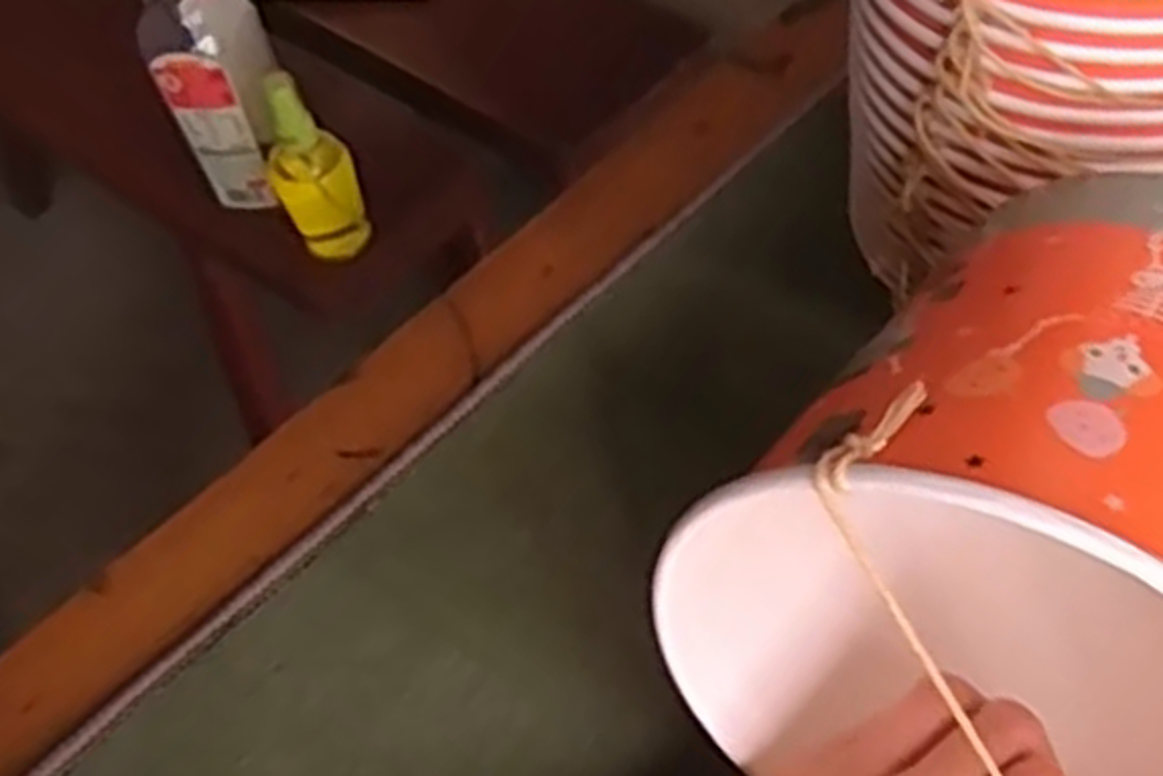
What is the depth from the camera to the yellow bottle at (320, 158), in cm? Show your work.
Opposite edges: (265, 77), (367, 244)
Actual size across the view ≈ 11.6 cm
Apparent size = √((367 - 265)² + (244 - 77)²) = 196 px
Focal length ≈ 1300 px
Distance = focal length × actual size / apparent size = 1300 × 11.6 / 196 = 76.9 cm
